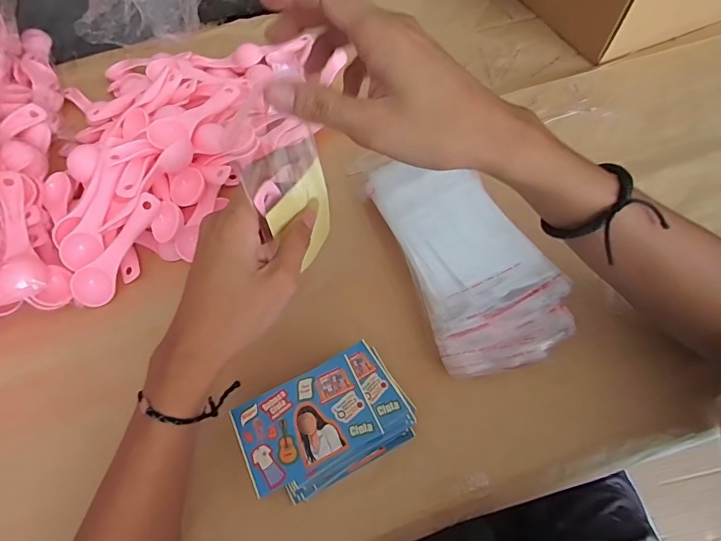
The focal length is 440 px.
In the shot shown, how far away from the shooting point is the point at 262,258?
0.280 meters

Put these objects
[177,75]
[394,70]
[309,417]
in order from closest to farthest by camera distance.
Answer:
[394,70] < [309,417] < [177,75]

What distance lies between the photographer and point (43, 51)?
517 millimetres

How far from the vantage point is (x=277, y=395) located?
318 mm

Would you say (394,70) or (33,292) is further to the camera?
(33,292)

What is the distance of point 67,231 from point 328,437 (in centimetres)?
29.3

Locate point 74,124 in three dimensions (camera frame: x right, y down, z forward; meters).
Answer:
(-0.332, -0.169, 0.487)

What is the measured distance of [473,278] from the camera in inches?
14.51

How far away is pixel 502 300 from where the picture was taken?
0.360 meters

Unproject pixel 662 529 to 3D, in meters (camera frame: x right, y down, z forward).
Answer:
(0.585, 0.503, 0.919)

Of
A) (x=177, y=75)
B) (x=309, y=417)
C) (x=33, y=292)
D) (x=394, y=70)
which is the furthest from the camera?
(x=177, y=75)

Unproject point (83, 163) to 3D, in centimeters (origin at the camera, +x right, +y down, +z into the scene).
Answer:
(-25.8, -10.0, 39.3)

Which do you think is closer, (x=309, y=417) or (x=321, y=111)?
(x=321, y=111)

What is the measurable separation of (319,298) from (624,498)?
514 millimetres

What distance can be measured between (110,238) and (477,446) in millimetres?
357

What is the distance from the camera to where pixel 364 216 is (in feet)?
1.374

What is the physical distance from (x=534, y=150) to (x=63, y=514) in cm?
42.0

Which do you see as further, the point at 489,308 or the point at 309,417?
the point at 489,308

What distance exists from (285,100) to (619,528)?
2.116 feet

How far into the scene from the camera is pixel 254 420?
1.018 ft

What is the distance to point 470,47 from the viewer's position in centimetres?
53.2

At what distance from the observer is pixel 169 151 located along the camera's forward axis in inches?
15.39

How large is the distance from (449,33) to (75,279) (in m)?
0.490
